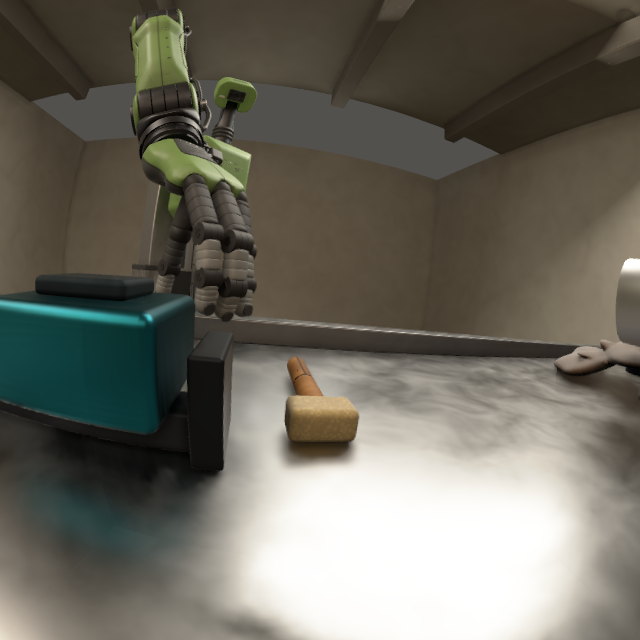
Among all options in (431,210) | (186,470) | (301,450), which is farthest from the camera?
(431,210)

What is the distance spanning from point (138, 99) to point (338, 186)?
5.174 metres

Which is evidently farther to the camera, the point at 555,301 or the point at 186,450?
the point at 555,301

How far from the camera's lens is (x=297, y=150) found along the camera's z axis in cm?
467.8

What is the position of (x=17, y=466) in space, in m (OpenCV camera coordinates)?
(-0.129, 0.063, 0.072)

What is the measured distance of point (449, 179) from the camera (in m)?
4.853

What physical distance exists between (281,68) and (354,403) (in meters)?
3.543

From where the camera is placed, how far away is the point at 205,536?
79 mm

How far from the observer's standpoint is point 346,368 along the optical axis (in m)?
0.305

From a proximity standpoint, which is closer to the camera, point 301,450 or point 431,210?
point 301,450

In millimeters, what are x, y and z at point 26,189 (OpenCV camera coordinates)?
(-4270, -1899, 2636)

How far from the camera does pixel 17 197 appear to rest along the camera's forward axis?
2486 millimetres

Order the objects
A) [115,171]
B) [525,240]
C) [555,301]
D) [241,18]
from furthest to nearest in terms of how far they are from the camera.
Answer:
[115,171]
[525,240]
[555,301]
[241,18]

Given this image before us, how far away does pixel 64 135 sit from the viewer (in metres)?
3.112

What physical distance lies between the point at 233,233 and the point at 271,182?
5.096 m

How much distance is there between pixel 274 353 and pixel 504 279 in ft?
13.655

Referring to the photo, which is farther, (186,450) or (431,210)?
(431,210)

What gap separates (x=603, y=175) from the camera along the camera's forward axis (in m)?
1.909

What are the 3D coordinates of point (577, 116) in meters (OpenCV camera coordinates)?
(2.811, -2.221, 1.913)

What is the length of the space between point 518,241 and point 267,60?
3681 millimetres

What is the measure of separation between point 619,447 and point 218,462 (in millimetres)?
271

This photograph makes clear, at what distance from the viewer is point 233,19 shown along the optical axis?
5.336ft

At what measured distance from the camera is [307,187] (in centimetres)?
482.3
